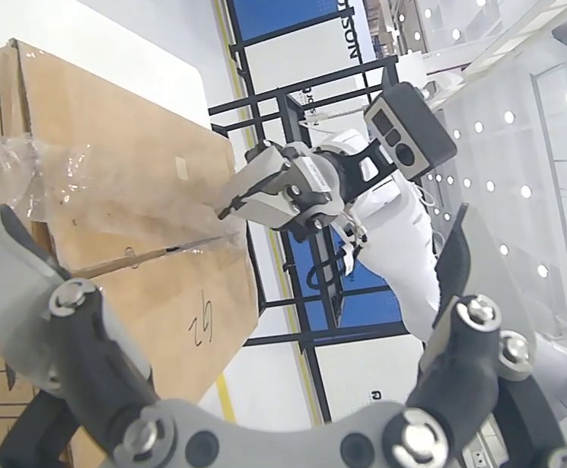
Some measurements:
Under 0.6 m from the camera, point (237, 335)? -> yes
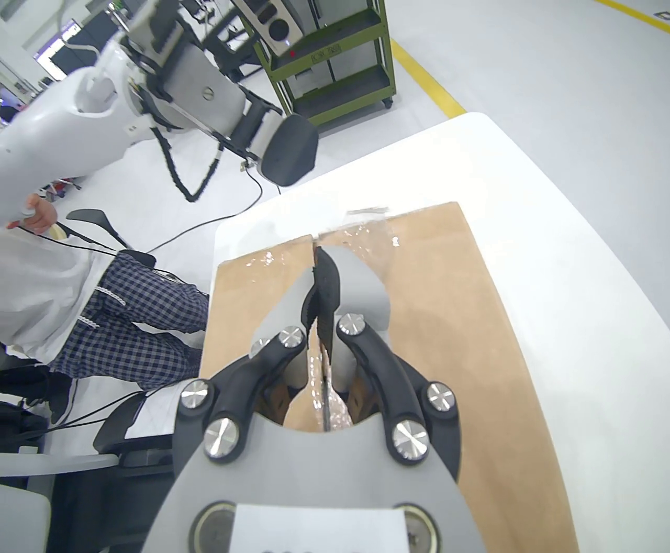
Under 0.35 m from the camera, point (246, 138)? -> yes
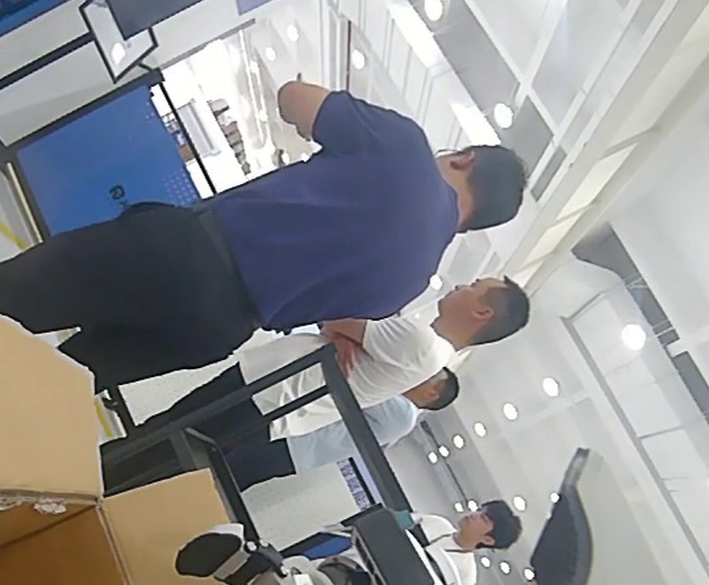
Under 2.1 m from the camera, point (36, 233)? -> no
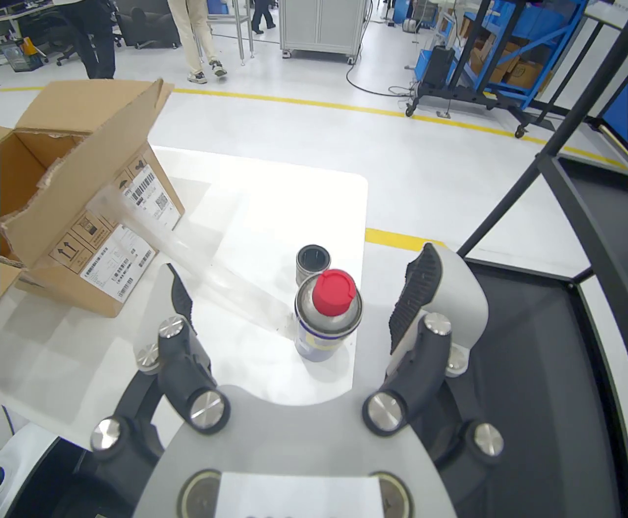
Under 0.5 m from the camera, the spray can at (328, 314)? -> yes
